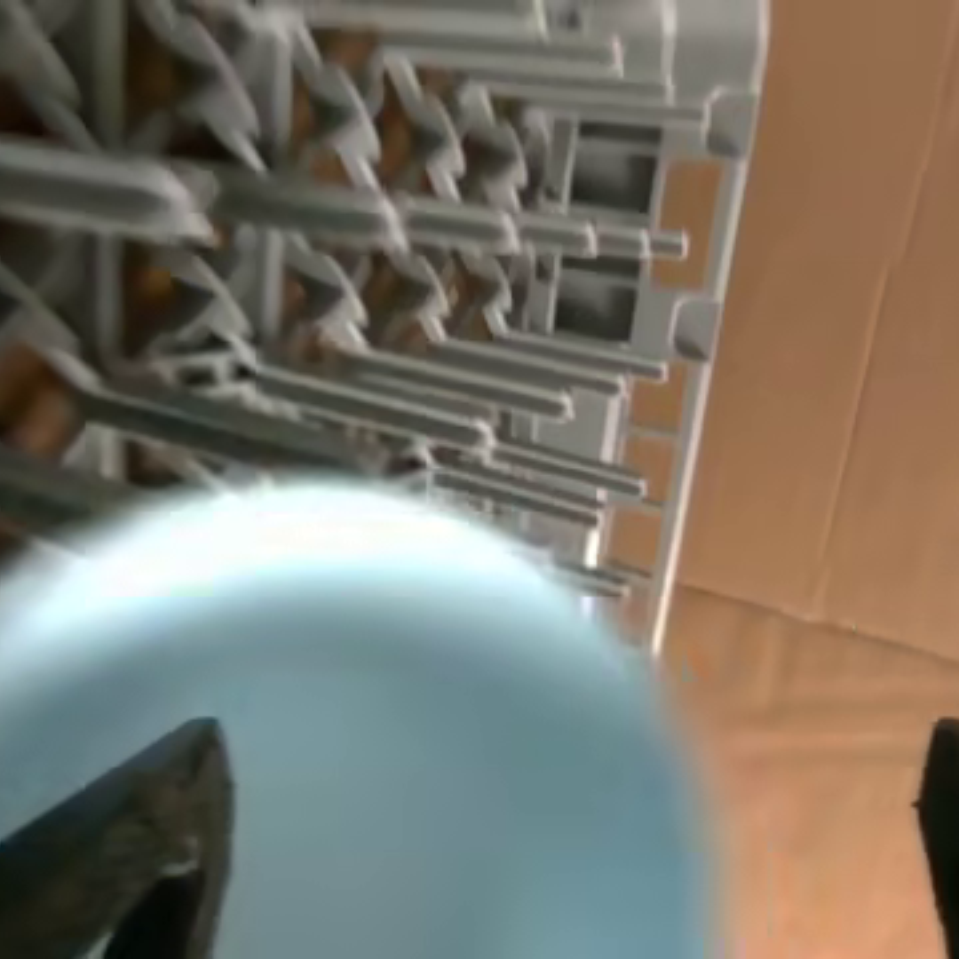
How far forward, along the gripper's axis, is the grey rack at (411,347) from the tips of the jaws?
23.7 cm

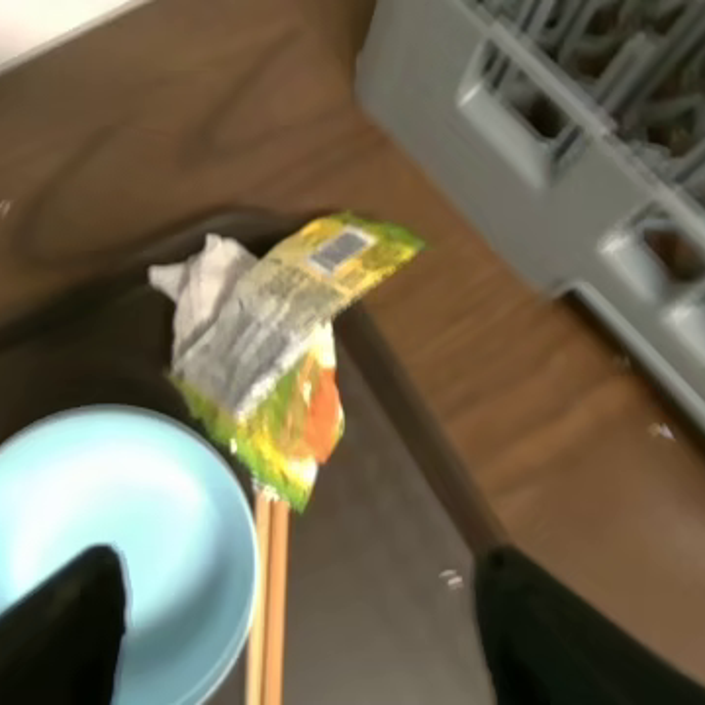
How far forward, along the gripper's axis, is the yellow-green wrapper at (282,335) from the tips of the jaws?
17.0 cm

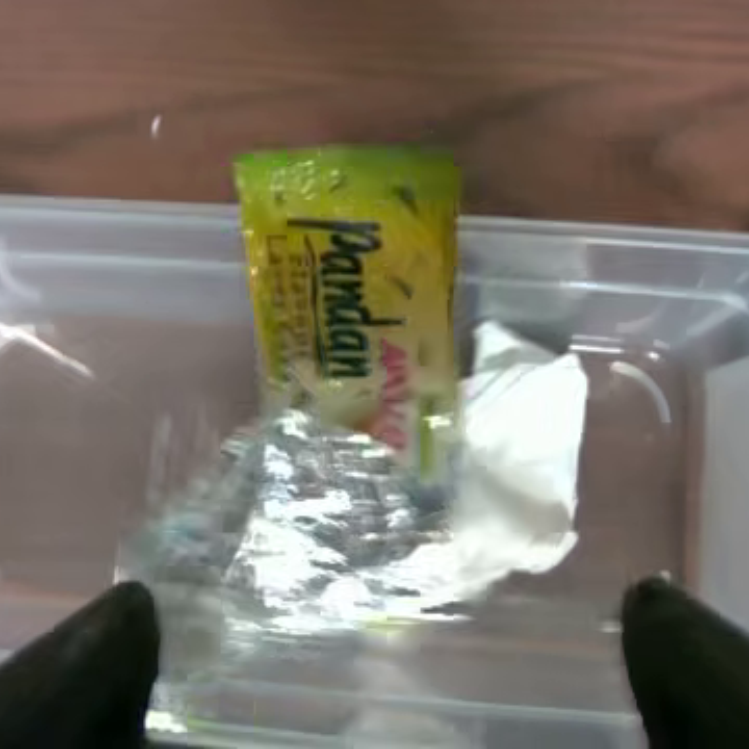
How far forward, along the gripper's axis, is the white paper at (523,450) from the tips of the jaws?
13.5 cm

